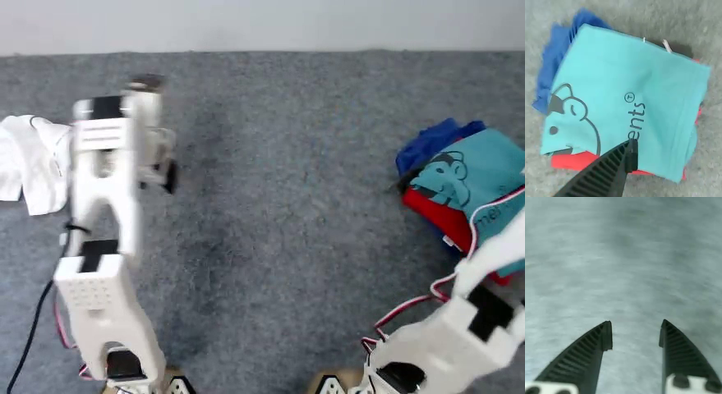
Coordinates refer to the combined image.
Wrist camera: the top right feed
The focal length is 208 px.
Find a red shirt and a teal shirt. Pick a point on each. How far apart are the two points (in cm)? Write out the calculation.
Red shirt: at (569, 162), depth ~ 23.1 cm
Teal shirt: at (624, 106), depth ~ 22.4 cm
Offset in the image plane ~ 8.7 cm
Depth offset = 23.1 - 22.4 = 0.7 cm
Total distance = sqrt(offset in the image plane**2 + depth offset**2) = sqrt(8.7**2 + 0.7**2) = 8.7 cm
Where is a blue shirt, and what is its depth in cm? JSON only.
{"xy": [555, 65], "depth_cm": 28.1}
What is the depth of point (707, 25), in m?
0.303
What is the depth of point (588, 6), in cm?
30.3
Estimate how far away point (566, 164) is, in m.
0.232
